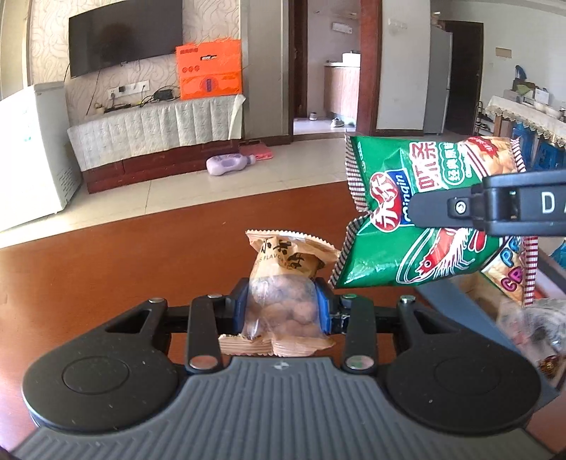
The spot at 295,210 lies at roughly 400 mm from the camera.
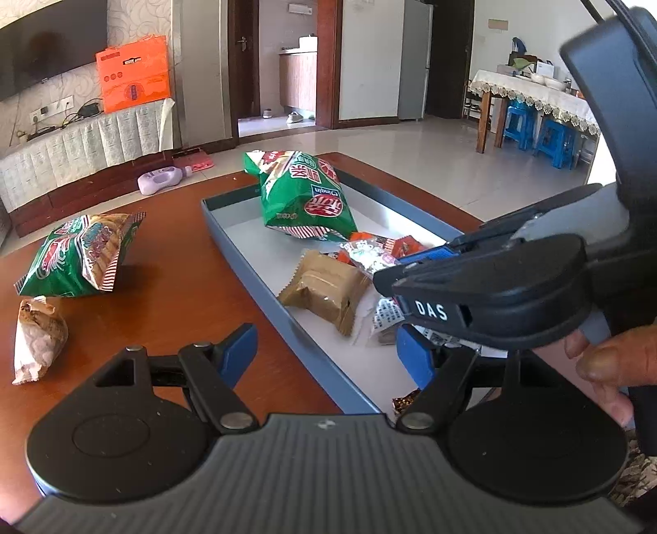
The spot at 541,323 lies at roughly 75 mm from the camera.
